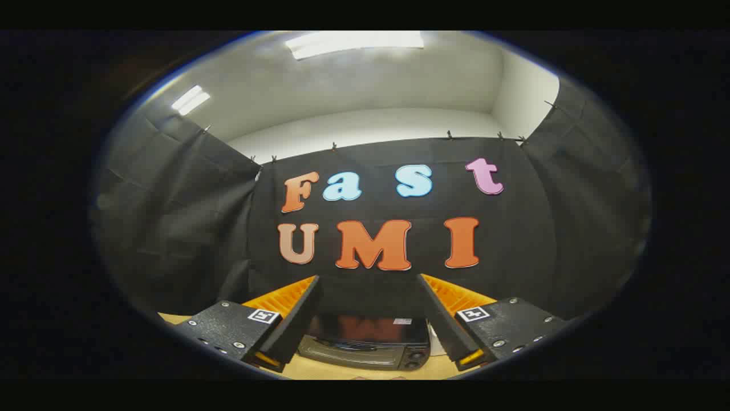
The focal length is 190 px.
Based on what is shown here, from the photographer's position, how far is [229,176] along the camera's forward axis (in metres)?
1.096

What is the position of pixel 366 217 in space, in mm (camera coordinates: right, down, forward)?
(-20, 29, 1035)

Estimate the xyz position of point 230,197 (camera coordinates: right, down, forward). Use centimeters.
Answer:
(-103.9, -13.6, 110.5)

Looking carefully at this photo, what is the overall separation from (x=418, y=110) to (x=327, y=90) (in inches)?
49.14

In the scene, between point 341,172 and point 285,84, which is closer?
point 341,172

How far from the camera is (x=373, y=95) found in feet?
6.459

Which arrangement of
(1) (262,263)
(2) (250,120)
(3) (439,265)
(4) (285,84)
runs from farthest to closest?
(2) (250,120), (4) (285,84), (1) (262,263), (3) (439,265)

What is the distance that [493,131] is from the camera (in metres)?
1.886

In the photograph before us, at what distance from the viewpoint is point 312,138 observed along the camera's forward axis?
2.107 metres

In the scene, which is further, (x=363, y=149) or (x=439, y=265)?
(x=363, y=149)

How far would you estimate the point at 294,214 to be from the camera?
116.8 centimetres

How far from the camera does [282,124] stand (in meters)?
2.294

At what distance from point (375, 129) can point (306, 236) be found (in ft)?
5.508

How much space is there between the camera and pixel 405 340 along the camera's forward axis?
1.459 feet

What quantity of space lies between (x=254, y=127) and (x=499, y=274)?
347.1cm

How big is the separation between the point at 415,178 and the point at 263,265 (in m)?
1.231

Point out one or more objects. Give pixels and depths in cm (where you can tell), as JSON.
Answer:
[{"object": "toaster oven", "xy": [365, 342], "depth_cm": 45.0}, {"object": "light wooden table", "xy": [336, 371]}]

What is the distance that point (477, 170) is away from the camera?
970 millimetres
